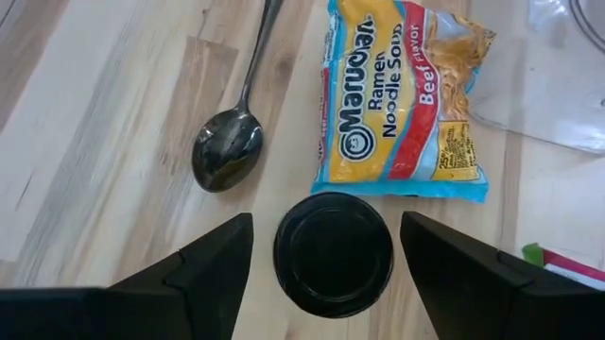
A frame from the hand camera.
[request] camera to pixel (153, 118) distance pls
[centimetres] Return JSON.
[reply] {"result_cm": 21.7}
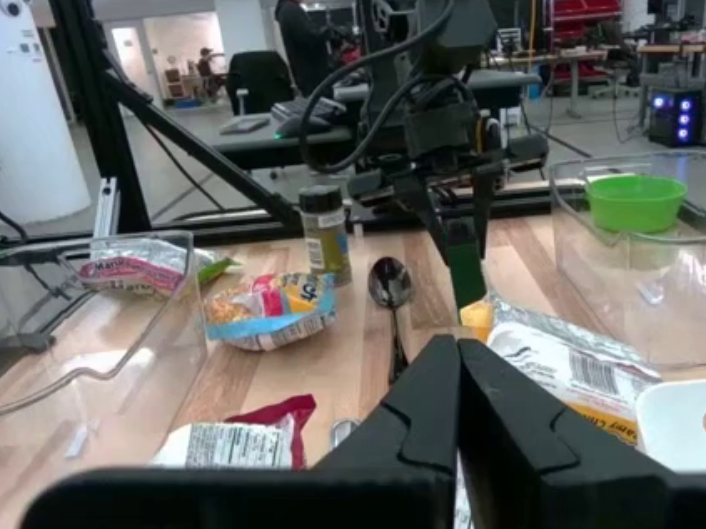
[request] camera to pixel (596, 297) distance pls
[centimetres] Return JSON.
[reply] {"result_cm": 46.7}
